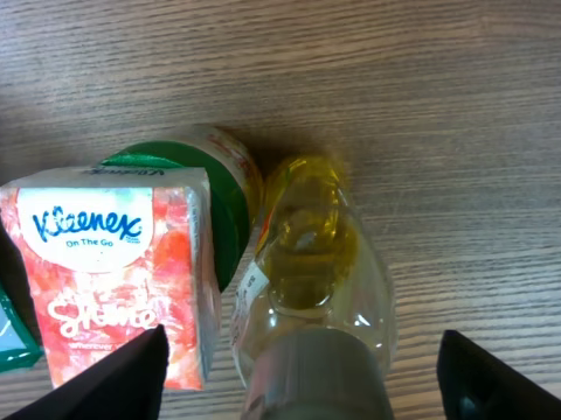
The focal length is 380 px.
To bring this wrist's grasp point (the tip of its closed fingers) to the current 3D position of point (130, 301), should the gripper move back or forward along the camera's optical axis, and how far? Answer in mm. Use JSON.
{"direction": "forward", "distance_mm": 23}

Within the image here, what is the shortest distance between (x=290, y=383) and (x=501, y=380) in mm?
38

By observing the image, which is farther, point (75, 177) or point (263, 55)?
point (263, 55)

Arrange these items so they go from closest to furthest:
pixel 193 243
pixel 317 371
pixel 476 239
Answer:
pixel 317 371 → pixel 193 243 → pixel 476 239

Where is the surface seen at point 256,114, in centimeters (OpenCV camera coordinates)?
(-1.3, -5.1, 20.6)

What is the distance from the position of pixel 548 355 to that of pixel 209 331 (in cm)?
24.1

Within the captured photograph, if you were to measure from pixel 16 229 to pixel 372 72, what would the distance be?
168 millimetres

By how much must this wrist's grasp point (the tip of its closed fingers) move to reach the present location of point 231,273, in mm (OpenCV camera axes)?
(-23, -11, 48)

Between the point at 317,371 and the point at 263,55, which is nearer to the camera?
the point at 317,371

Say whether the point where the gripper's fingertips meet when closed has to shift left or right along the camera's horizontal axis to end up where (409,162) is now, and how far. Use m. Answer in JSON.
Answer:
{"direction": "right", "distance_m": 0.067}

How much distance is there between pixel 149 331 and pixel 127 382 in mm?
14

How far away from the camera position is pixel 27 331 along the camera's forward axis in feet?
0.826

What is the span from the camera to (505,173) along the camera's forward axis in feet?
0.681

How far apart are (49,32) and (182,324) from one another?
0.174 metres

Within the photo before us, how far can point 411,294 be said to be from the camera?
236mm

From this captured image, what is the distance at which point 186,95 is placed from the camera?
0.205 meters

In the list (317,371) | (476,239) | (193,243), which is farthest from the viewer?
(476,239)

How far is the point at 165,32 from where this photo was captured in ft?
0.643

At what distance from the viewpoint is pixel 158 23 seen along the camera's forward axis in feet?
0.640

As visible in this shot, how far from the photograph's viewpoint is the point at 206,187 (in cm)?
12.3

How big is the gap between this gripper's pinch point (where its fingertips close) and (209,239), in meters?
0.050

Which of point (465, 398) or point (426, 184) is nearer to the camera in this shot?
point (465, 398)

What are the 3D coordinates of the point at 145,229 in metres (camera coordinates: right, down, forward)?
(-0.038, 0.005, 0.109)

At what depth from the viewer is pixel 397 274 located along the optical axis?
232 mm

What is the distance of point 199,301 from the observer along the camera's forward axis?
4.77 inches

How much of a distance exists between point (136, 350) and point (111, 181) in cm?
5.3

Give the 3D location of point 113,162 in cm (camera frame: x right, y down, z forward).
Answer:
(-5.6, -1.6, 13.0)
